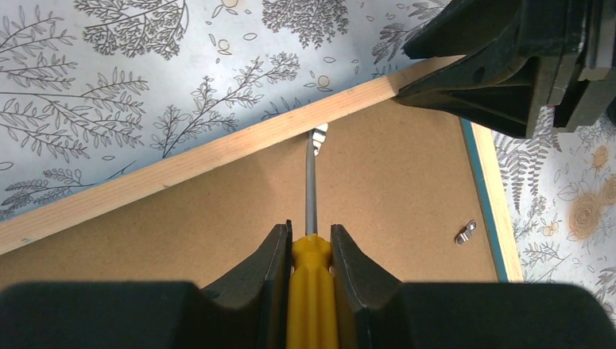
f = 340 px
<question>What's the additional depth of the point at (x=385, y=265) compared with the point at (x=300, y=118)?</question>
<answer>Approximately 4.0 cm.</answer>
<question>Which is the far one, the point at (x=382, y=239) or the point at (x=189, y=137)?</question>
<answer>The point at (x=382, y=239) is deeper.</answer>
<question>Ranking the point at (x=411, y=146) and the point at (x=138, y=309) by distance from the camera, which comes out farther?</question>
<answer>Farther: the point at (x=411, y=146)</answer>
<question>So how far away from us is the point at (x=253, y=288) in this picture?</question>
<answer>Roughly 7.7 cm.</answer>
